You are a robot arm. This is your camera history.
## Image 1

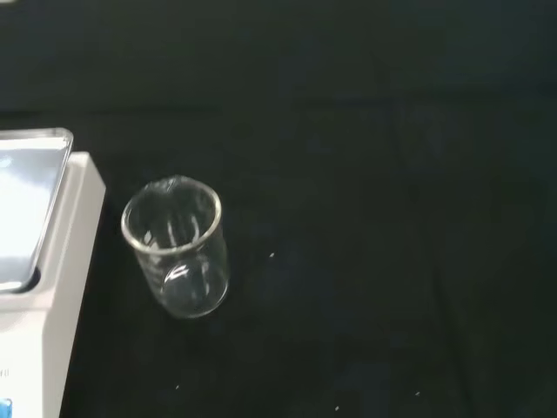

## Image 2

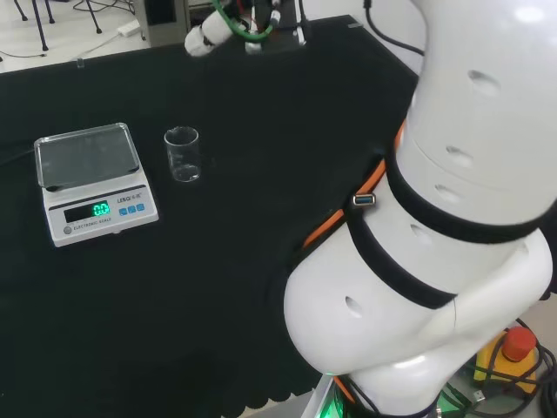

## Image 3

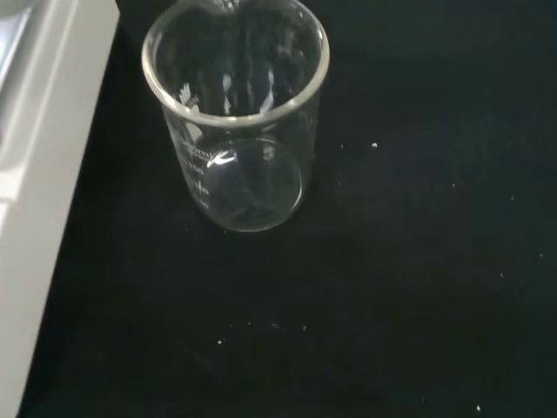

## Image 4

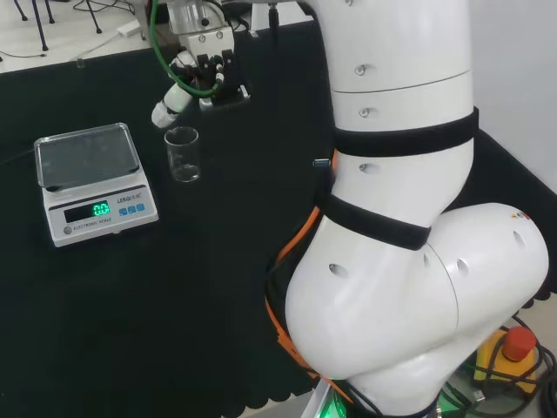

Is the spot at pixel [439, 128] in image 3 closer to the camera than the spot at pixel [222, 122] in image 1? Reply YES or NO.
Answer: YES
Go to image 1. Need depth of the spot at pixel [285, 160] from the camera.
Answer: 20.8 inches
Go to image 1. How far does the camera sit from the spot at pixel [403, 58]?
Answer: 24.7 inches
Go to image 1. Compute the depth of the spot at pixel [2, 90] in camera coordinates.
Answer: 24.0 inches
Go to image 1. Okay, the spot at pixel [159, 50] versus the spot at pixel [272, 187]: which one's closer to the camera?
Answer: the spot at pixel [272, 187]
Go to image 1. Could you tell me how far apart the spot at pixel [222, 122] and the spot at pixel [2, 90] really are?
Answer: 10.3 inches
